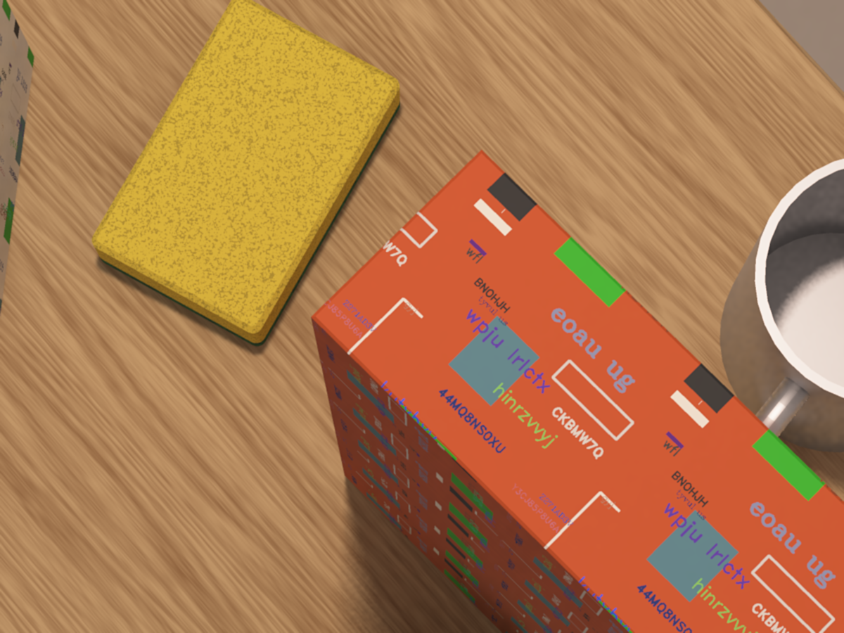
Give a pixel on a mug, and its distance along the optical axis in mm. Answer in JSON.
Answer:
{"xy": [797, 315], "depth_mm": 1055}

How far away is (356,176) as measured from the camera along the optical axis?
105.6 cm

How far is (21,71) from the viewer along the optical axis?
41.30 inches

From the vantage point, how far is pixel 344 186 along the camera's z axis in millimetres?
1043

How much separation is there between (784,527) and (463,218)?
0.11 meters

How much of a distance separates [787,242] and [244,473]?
0.671 ft

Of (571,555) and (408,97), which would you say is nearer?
(571,555)

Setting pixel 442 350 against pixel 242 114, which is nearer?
pixel 442 350

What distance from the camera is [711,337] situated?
1.06 metres

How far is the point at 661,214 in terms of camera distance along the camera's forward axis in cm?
106.5

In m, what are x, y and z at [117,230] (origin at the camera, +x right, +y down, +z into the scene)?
(-0.104, -0.029, 1.033)

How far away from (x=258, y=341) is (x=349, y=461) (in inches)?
3.24

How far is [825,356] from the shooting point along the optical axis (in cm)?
105.2

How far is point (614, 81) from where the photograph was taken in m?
1.07

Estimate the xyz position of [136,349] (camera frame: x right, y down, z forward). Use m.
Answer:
(-0.099, 0.012, 1.057)

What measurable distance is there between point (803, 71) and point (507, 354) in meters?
0.37

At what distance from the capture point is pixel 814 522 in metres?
0.73
